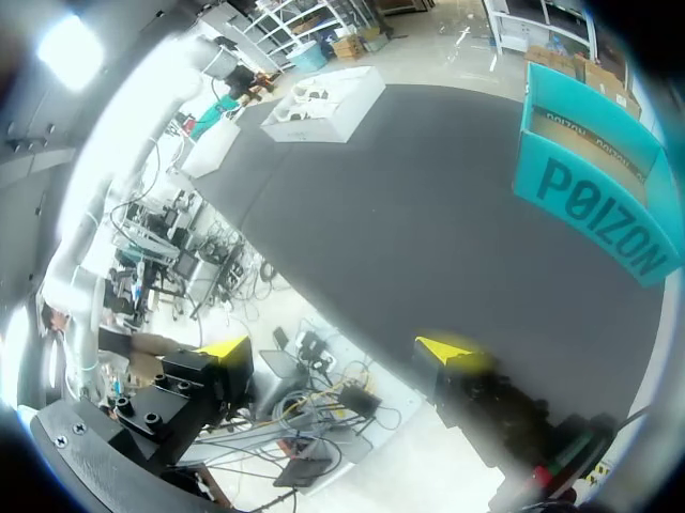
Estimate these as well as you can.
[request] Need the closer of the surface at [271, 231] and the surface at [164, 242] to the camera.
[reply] the surface at [271, 231]
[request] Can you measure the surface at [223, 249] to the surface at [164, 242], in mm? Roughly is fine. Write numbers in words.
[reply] six hundred seventy-two millimetres
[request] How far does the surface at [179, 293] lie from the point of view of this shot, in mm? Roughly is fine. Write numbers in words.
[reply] one thousand eight hundred twenty-two millimetres
